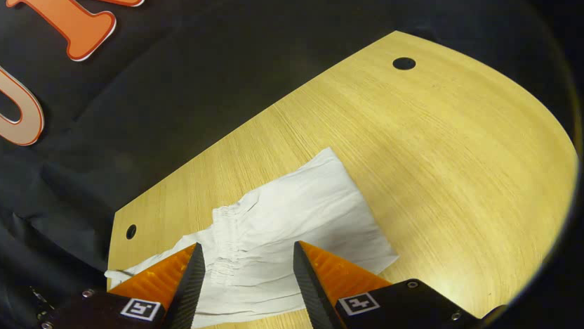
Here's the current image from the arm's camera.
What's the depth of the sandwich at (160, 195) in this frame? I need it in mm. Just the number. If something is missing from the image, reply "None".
None
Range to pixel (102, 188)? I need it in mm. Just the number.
549
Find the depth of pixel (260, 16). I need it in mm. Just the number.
372
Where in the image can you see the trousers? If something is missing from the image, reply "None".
(281, 229)
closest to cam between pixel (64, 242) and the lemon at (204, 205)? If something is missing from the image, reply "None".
None
